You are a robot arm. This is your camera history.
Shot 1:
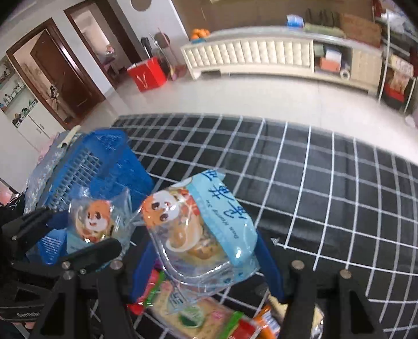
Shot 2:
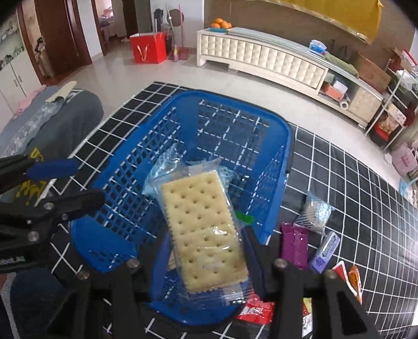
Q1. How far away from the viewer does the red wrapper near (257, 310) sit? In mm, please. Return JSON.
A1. {"answer_mm": 184}

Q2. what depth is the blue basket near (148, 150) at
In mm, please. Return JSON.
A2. {"answer_mm": 228}

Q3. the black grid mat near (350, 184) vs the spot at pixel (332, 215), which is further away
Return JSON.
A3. {"answer": "black grid mat near (350, 184)"}

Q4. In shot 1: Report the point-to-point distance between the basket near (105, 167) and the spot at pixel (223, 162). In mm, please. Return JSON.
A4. {"answer_mm": 200}

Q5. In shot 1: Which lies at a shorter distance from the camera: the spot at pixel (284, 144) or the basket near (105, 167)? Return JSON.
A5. {"answer": "basket near (105, 167)"}

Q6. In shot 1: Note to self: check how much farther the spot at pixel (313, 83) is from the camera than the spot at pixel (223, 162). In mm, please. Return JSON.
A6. {"answer_mm": 761}

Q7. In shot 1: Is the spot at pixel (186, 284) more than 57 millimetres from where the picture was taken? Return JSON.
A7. {"answer": true}

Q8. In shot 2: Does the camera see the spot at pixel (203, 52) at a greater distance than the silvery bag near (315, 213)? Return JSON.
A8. {"answer": true}

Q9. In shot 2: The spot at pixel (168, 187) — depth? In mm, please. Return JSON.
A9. {"answer_mm": 120}

